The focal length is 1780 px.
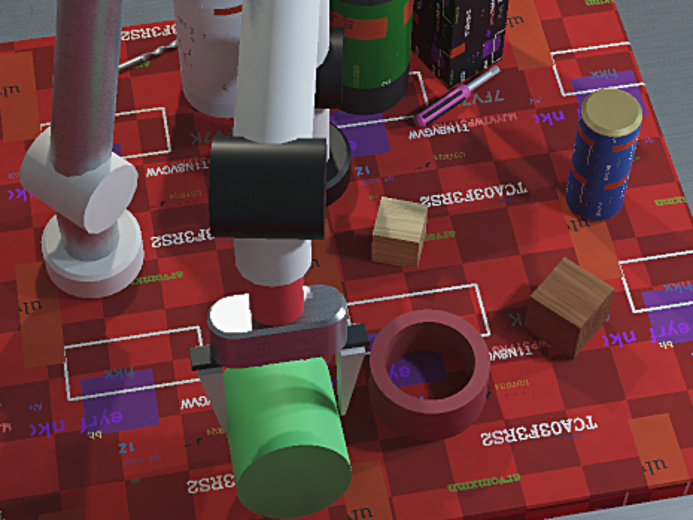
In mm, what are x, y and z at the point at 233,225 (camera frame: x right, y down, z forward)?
(-77, -23, 1200)

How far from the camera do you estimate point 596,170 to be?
1559 millimetres

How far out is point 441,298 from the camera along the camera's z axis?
5.177ft

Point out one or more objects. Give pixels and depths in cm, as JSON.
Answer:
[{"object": "can", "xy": [602, 154], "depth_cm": 153.8}, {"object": "block", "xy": [568, 307], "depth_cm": 151.2}]

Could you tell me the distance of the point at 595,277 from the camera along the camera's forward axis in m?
1.53

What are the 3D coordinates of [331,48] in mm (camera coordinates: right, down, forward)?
(-13, -178, 1490)

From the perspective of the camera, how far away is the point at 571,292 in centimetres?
152.0

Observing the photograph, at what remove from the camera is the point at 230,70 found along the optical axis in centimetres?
163.2

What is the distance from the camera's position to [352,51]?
1617mm

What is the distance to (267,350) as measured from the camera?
130.7 cm

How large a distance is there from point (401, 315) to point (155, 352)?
21.8cm

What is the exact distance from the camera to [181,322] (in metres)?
1.56
